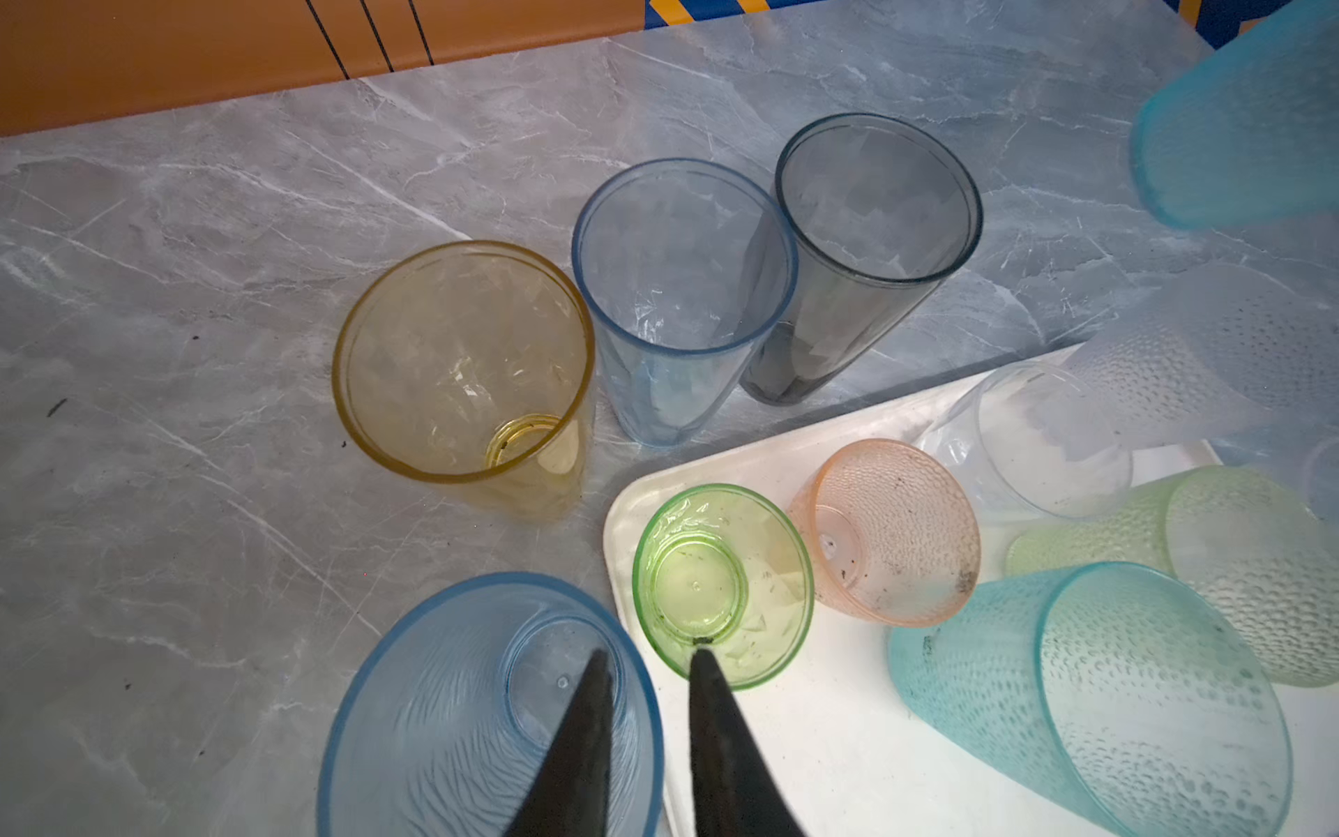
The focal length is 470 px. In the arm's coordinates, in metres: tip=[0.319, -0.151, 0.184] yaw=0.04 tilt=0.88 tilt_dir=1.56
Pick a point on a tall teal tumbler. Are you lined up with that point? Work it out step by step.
Tall teal tumbler: at (1085, 678)
Going straight down, the gripper lands at: (641, 669)
Error right in the image ≈ 0.199 m
Error up in the image ≈ -0.011 m
Image right, in the arm's axes = (cos(yaw), sin(yaw)) = (cos(0.04), sin(0.04)) = (0.999, 0.040)
Image up, in the arm's axes = (-sin(yaw), cos(yaw)) = (-0.040, 0.999)
Move = error right × image right + error up × image up = 0.199 × (0.999, 0.040) + (-0.011) × (-0.040, 0.999) = (0.199, -0.003) m
Target = tip + move = (0.319, -0.151) + (0.199, -0.003) = (0.518, -0.154) m
Distance to move = √(0.199² + (-0.003)²) = 0.199 m
Lined up (within 0.02 m)? 0.199 ≥ 0.02, so no
